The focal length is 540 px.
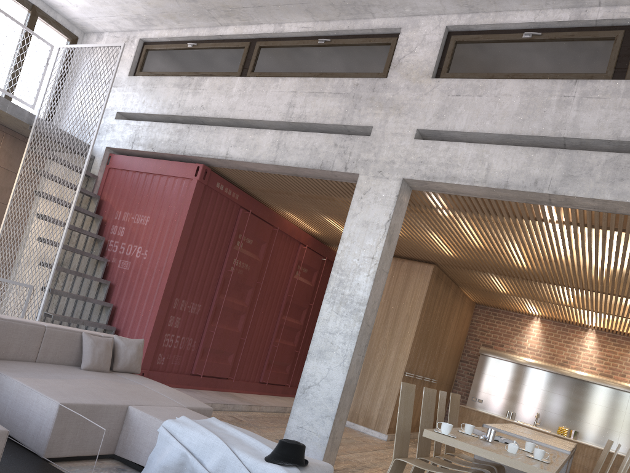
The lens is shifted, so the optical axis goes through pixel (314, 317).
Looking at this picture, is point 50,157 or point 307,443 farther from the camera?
point 50,157

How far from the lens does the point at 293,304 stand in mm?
10106

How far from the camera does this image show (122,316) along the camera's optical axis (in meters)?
7.53

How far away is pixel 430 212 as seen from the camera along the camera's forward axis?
6.71 metres

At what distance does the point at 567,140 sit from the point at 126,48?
6661mm

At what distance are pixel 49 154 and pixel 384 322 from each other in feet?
19.5

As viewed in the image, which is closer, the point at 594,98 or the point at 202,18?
the point at 594,98

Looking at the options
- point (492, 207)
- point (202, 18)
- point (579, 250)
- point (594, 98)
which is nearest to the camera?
point (594, 98)

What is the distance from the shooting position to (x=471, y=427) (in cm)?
502

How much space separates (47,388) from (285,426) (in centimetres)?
440

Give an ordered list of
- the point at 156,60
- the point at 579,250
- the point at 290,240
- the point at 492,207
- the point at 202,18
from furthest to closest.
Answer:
the point at 290,240, the point at 156,60, the point at 202,18, the point at 579,250, the point at 492,207

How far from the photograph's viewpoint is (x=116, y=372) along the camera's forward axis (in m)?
5.30

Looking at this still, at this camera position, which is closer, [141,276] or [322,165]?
[322,165]

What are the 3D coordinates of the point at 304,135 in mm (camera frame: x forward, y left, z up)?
(6473, 122, 2182)

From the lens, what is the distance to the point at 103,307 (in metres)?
7.58

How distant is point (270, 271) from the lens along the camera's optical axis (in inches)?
365

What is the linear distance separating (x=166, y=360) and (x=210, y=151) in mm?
2922

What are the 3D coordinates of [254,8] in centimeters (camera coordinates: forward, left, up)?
(679, 76, 389)

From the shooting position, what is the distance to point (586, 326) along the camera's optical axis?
11861 millimetres

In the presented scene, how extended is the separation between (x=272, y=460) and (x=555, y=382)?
31.7 feet

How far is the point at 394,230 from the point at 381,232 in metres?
0.19

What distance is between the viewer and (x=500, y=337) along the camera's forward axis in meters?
12.7

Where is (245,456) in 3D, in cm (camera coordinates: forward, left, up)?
(362, 46, -93)
